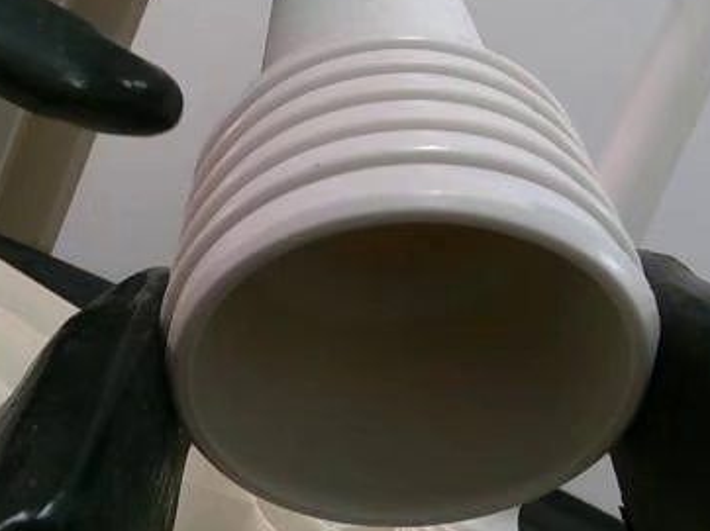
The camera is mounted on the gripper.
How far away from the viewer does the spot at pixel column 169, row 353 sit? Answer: The picture puts the spot at pixel column 169, row 353 at a depth of 7.4 cm.
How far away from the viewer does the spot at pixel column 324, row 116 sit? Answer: The picture puts the spot at pixel column 324, row 116 at a depth of 7.2 cm.
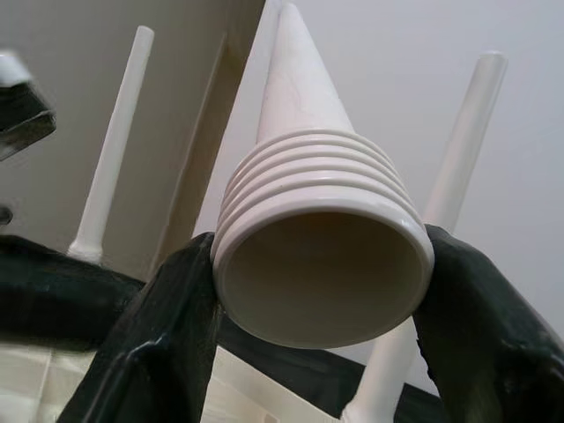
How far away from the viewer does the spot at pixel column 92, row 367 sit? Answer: The picture puts the spot at pixel column 92, row 367 at a depth of 5.9 cm.
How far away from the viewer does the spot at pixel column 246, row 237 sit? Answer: The picture puts the spot at pixel column 246, row 237 at a depth of 6.9 cm.
